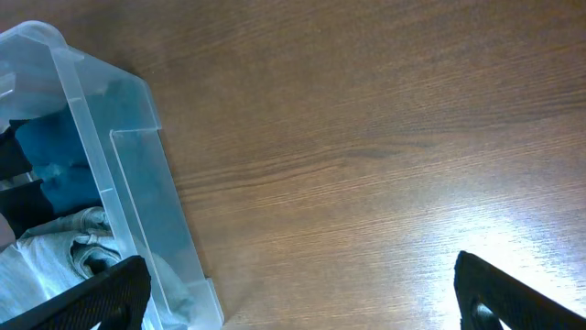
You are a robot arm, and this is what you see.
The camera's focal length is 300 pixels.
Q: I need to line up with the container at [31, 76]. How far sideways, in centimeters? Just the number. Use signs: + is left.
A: +26.6
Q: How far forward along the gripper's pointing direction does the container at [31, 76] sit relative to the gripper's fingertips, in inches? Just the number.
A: 9.3
